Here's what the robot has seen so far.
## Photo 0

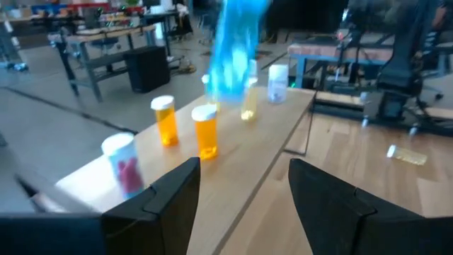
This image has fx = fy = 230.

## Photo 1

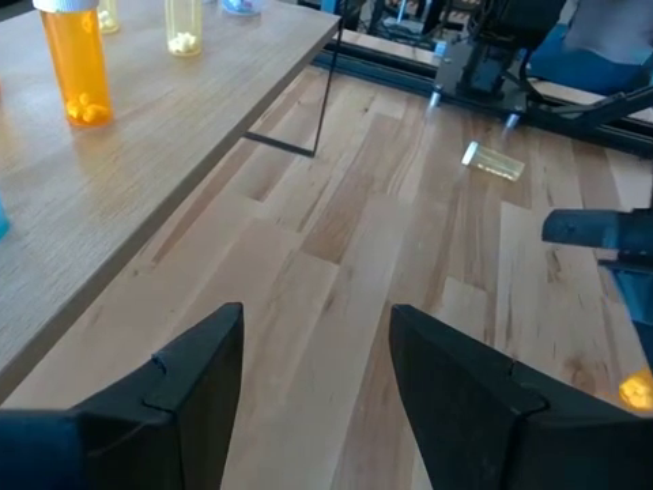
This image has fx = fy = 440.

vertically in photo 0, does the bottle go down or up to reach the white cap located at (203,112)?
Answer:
Down
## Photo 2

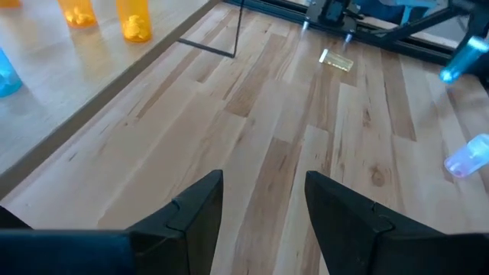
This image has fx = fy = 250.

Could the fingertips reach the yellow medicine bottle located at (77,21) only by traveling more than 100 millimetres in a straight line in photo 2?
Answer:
Yes
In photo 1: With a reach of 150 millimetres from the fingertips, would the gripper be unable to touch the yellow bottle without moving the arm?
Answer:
Yes
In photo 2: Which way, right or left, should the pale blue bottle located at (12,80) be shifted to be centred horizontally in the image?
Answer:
Right
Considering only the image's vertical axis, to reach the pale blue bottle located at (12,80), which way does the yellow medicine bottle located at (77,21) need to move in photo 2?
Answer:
Down
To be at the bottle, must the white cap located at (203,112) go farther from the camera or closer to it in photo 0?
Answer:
Farther
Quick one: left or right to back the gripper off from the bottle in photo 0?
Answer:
Left
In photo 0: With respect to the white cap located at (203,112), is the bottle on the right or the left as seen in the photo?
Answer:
Right
